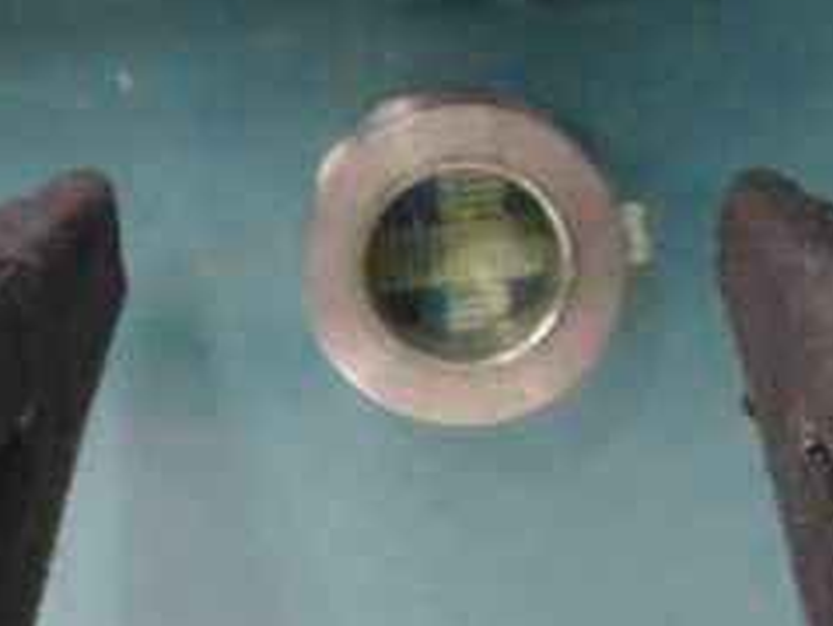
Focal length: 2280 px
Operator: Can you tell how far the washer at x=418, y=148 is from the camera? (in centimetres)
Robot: 17.3
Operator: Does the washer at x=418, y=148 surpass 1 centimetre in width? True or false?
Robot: true
